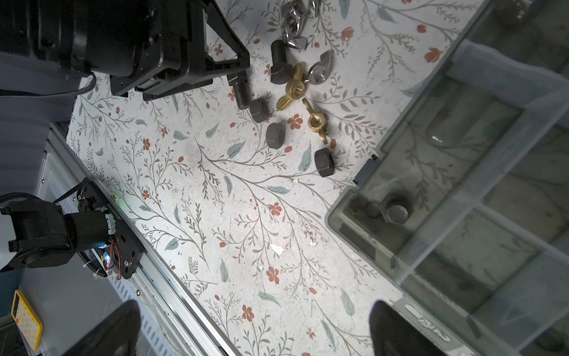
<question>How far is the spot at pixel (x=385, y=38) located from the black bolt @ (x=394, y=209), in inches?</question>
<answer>5.9 inches</answer>
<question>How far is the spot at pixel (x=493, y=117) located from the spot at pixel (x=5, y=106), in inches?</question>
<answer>30.1 inches</answer>
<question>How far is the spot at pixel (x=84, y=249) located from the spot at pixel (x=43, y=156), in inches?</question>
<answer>13.4 inches</answer>
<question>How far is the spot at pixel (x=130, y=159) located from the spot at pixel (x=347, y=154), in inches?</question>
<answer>13.9 inches</answer>
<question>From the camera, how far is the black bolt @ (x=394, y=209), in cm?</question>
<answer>19.0 centimeters</answer>
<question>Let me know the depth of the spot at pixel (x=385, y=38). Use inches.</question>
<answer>9.1 inches</answer>
